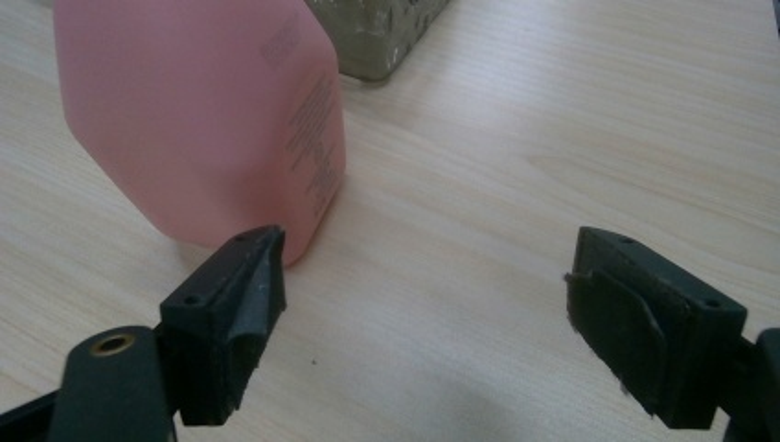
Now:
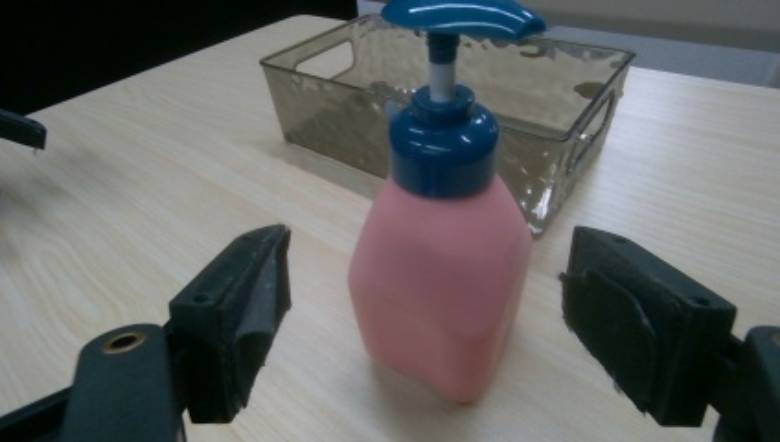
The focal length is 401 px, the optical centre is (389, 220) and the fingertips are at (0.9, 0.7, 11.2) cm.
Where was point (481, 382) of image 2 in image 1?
[295, 241]
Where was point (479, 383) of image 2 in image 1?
[293, 244]
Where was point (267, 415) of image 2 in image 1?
[23, 322]
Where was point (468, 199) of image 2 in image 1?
out of view
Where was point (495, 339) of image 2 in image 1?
[288, 181]
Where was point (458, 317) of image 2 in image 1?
[218, 147]
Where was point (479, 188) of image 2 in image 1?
out of view
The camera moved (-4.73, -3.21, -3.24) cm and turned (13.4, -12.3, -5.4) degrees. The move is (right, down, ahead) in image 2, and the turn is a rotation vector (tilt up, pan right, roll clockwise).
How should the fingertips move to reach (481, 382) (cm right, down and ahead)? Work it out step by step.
Match in image 1: (295, 241)
Lens distortion: small
Corrected for the turn = (295, 241) rotated by (-13.4, 12.3, 5.4) degrees = (375, 331)
Shift in x = 375 - 481 = -106 px
Pixels from centre = 375 - 389 = -14 px
Depth = (focal length × move right - pixels from centre × move ahead) / shift = (401 × (-4.73) - (-14) × (-3.24)) / (-106) = (-1896.73 - 45.36) / (-106) = -1942.09 / (-106) = 18.3 cm
Right of the camera = (x - centre x) × depth / focal length = (481 - 389) × 18.3 / 401 = 4.2 cm
Down from the camera = (y - centre y) × depth / focal length = (382 - 220) × 18.3 / 401 = 7.4 cm
From the fingertips = (right, down, depth) - fingertips = (4.2, 7.4, 18.3) - (0.9, 0.7, 11.2) = (3.3, 6.7, 7.1) cm
Would closing now pinch that exact spot? no
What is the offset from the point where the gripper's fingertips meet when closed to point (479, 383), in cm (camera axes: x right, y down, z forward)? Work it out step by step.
Match in image 1: (293, 244)
Lens distortion: small
Corrected for the turn = (293, 244) rotated by (-13.4, 12.3, 5.4) degrees = (373, 334)
Shift in x = 373 - 479 = -106 px
Pixels from centre = 373 - 389 = -16 px
Depth = (focal length × move right - pixels from centre × move ahead) / shift = (401 × (-4.73) - (-16) × (-3.24)) / (-106) = (-1896.73 - 51.84) / (-106) = -1948.57 / (-106) = 18.4 cm
Right of the camera = (x - centre x) × depth / focal length = (479 - 389) × 18.4 / 401 = 4.1 cm
Down from the camera = (y - centre y) × depth / focal length = (383 - 220) × 18.4 / 401 = 7.5 cm
From the fingertips = (right, down, depth) - fingertips = (4.1, 7.5, 18.4) - (0.9, 0.7, 11.2) = (3.2, 6.8, 7.2) cm
Would closing now pinch that exact spot? no
